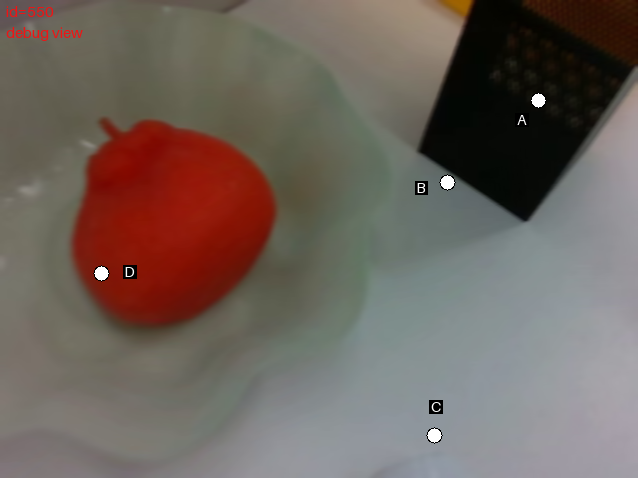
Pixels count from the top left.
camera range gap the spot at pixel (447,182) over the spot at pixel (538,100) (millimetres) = 67
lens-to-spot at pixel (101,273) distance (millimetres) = 242
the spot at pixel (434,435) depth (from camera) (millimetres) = 265
